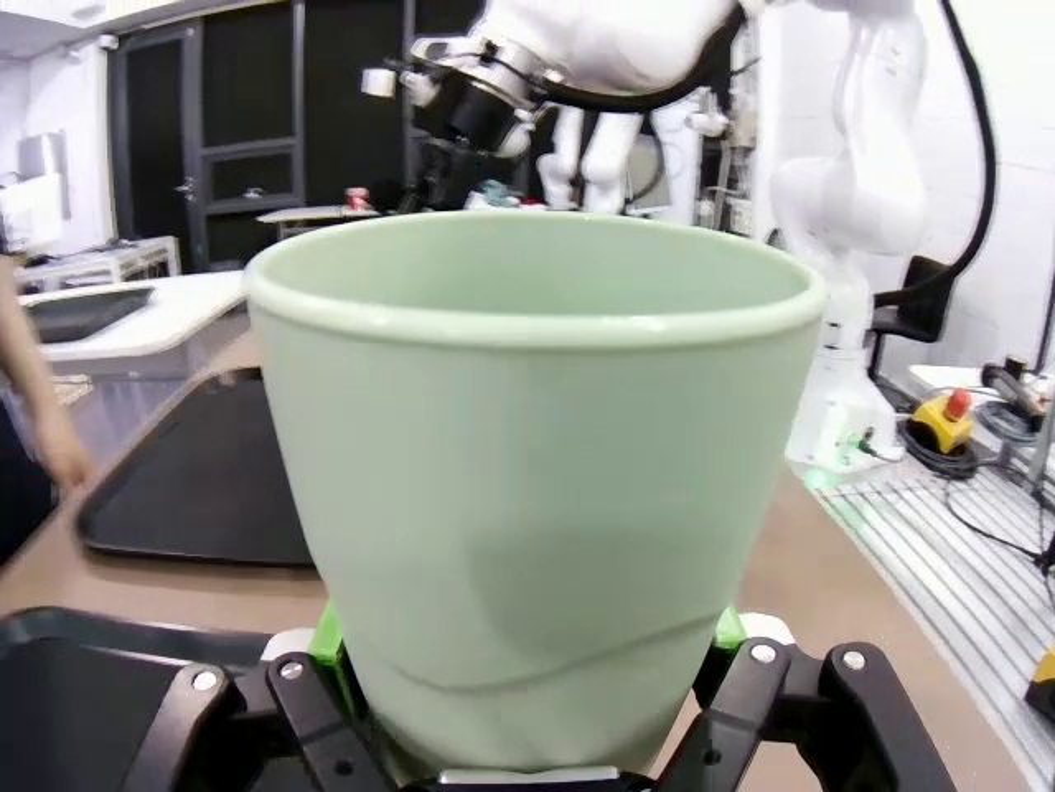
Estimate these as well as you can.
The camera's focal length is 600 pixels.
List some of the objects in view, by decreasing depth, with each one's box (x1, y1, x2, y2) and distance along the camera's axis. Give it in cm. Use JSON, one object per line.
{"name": "black chair", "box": [869, 256, 954, 381], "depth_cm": 232.9}
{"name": "black tray", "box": [26, 287, 153, 343], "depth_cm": 84.9}
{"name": "black tray", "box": [77, 368, 313, 568], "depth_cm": 41.2}

